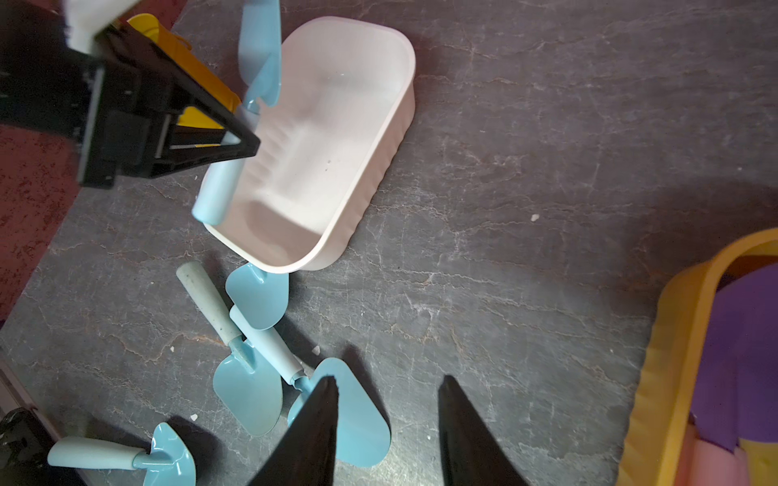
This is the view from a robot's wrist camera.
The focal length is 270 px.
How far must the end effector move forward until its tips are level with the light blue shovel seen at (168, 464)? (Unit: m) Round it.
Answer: Approximately 0.09 m.
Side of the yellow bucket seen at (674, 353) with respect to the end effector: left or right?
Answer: It's right for the yellow bucket seen at (674, 353).
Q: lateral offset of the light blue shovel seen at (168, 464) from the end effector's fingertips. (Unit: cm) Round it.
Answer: I'd say 23 cm to the left.
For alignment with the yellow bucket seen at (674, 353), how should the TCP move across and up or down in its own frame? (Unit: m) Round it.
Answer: Go 0.17 m to the right and 0.04 m down.
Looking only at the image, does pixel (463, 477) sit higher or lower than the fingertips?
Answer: In the image, pixel (463, 477) appears lower than the fingertips.
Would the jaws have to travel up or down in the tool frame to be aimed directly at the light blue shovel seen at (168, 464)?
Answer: Move the gripper down.
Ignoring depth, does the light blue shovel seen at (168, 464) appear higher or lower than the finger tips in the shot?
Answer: In the shot, the light blue shovel seen at (168, 464) appears lower than the finger tips.
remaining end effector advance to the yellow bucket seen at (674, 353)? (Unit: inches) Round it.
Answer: Approximately 2 in.
